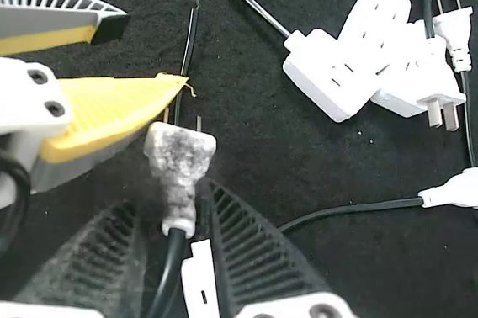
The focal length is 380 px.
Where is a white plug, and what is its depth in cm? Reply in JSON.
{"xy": [318, 63], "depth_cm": 21.4}
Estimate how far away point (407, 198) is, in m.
0.225
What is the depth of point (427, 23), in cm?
22.5
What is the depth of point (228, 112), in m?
0.222
